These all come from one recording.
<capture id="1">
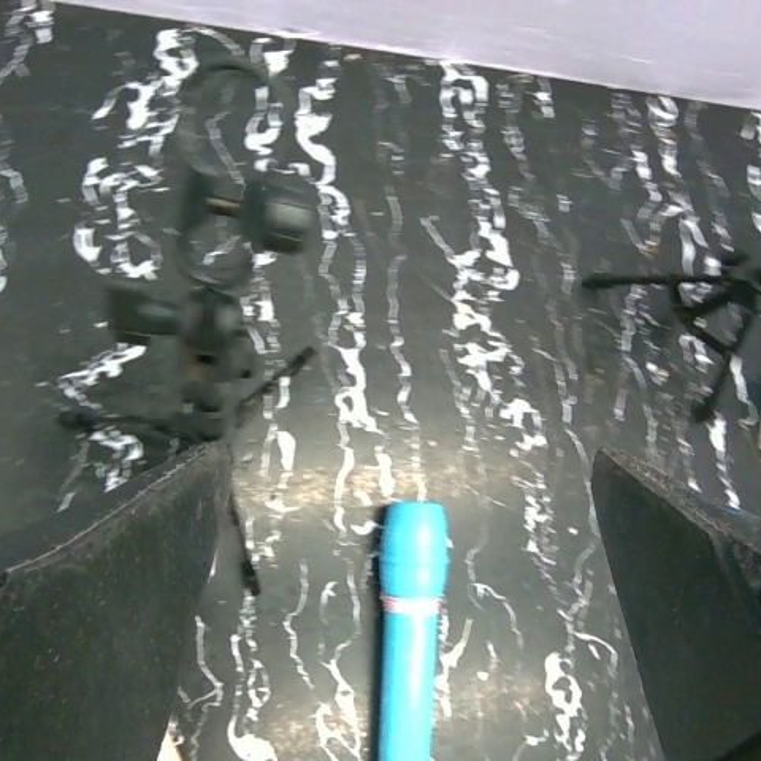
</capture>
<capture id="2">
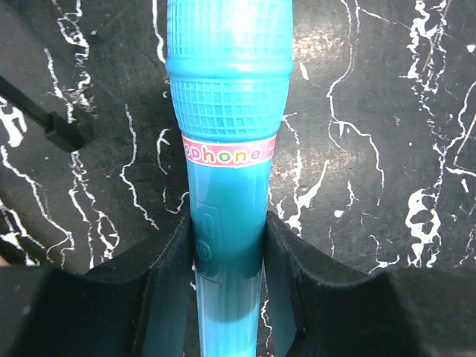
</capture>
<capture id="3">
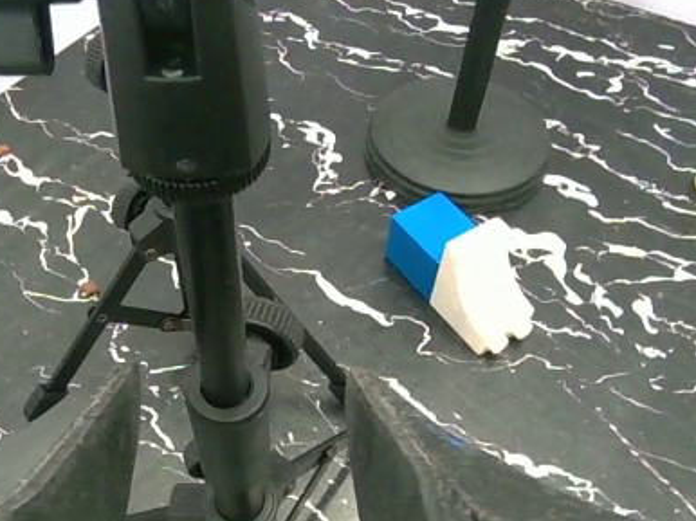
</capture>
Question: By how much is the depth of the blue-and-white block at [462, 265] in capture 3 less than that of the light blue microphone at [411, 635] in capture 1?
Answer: 6.3 centimetres

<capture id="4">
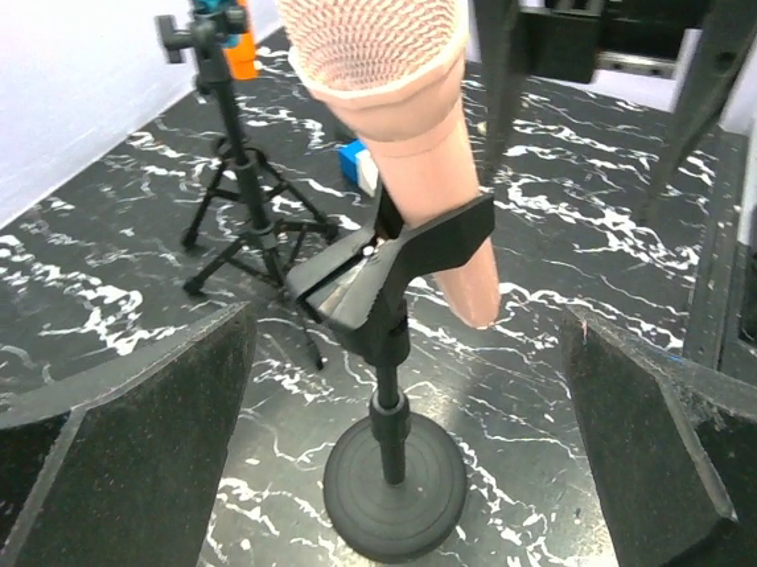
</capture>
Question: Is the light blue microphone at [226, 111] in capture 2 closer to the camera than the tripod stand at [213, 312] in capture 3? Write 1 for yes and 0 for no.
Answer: 1

